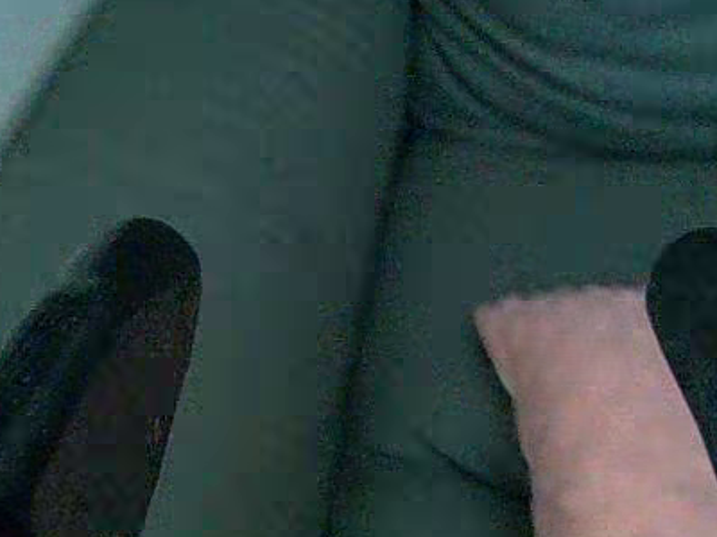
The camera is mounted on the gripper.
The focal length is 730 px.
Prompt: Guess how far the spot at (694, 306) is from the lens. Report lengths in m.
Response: 0.091 m

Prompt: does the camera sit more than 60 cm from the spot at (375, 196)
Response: no

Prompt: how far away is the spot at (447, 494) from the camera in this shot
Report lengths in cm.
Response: 31.8 cm

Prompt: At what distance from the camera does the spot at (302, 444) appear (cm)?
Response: 27.8 cm

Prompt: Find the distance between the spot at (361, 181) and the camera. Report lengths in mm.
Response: 354 mm

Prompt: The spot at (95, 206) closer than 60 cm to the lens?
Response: yes

